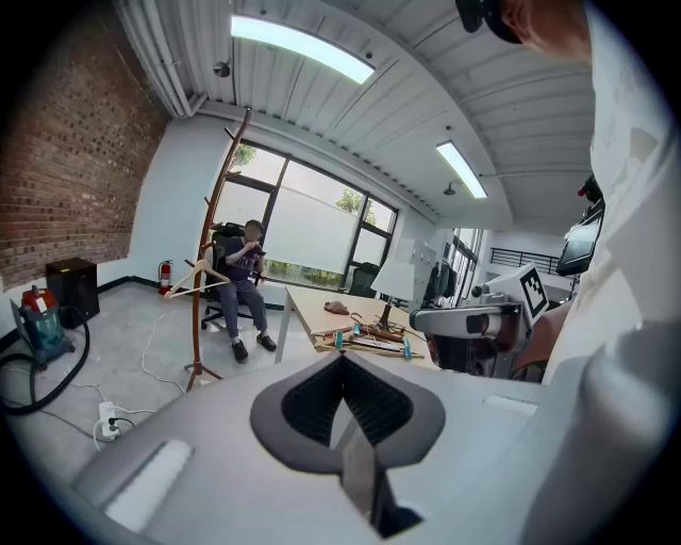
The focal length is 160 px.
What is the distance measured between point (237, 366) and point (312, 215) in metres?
2.493

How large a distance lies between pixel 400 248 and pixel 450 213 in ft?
5.544

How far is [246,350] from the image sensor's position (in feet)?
4.092

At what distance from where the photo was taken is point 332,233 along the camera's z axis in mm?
3010

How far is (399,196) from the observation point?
3.056 metres

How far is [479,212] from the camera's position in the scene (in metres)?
2.710

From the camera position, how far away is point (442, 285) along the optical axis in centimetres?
375.6

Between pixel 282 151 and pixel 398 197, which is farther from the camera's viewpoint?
pixel 398 197

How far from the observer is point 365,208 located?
3.176m

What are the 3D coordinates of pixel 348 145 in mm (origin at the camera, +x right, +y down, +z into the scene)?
(147, -2058, 2217)

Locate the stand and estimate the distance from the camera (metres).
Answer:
(201,246), 0.646 metres

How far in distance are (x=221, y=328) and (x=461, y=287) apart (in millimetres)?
6714

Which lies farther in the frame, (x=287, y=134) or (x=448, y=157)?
(x=287, y=134)

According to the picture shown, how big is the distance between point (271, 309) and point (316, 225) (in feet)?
5.447

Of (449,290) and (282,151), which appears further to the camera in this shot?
(449,290)

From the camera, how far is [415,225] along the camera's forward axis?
3.493 m

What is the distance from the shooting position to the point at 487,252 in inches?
179.30

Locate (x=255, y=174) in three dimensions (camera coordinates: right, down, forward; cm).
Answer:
(-136.5, -159.8, 221.8)
